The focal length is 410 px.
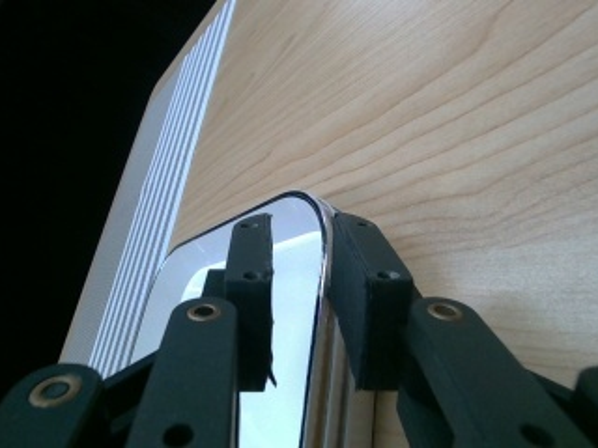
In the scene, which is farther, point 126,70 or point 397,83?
point 126,70

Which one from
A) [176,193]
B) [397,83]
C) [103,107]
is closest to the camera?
[397,83]

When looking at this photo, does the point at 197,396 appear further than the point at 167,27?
No

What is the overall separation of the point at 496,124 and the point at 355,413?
0.09 metres

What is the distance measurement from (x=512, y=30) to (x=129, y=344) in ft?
1.04

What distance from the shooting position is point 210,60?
44.0cm

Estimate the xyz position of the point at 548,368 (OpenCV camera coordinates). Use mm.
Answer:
(54, 32, 93)

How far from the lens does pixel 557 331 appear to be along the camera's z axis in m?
0.09

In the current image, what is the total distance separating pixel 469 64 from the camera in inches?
5.59

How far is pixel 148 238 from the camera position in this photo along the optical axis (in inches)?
15.16

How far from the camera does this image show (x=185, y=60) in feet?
1.84

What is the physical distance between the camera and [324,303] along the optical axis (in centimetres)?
9.6

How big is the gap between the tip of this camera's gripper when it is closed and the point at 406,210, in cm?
4.7

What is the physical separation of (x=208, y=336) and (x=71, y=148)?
1270 mm

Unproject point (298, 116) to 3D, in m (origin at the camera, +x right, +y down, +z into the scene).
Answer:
(-0.001, -0.060, 0.229)

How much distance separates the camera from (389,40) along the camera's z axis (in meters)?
0.18

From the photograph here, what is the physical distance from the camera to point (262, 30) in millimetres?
335

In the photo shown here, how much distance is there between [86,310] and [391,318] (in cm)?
52.6

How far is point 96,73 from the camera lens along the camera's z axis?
3.866 ft

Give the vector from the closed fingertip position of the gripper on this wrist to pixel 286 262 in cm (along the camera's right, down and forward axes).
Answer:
(-0.6, 1.0, 6.0)

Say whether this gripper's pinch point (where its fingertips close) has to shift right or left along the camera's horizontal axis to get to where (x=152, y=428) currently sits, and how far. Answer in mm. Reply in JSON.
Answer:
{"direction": "left", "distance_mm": 17}

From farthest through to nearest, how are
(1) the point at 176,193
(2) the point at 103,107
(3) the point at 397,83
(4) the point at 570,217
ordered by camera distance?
(2) the point at 103,107 > (1) the point at 176,193 > (3) the point at 397,83 > (4) the point at 570,217

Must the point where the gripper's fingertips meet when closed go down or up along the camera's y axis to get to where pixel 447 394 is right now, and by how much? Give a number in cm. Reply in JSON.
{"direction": "down", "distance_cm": 1.6}

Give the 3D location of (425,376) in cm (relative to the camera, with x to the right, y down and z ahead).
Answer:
(2.0, 2.5, 6.8)

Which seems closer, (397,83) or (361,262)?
(361,262)

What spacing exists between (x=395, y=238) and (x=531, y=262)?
4.5 cm

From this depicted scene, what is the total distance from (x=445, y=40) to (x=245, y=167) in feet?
0.46
